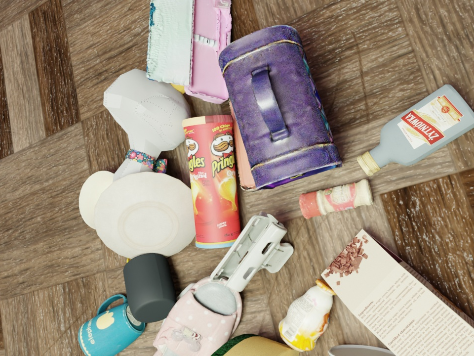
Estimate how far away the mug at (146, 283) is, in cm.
81.9
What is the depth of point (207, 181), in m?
0.723
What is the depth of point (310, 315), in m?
0.663
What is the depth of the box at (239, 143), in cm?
78.8
